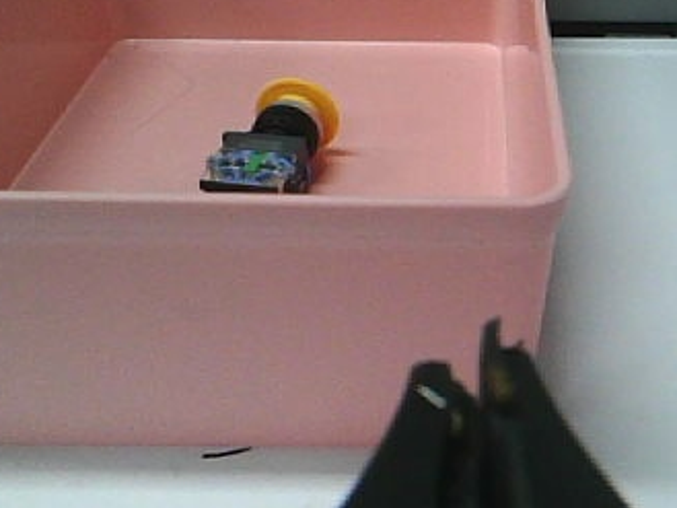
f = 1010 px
How far is the fingertip position from the pink bin at (215, 286) (centimetres)? 18.0
Tell me whether the jaws would still fall short of the button at (276, 140) once pushed 40 cm along their axis. True or false? false
From the wrist camera, does the button at (276, 140) show up left or right of the gripper? left
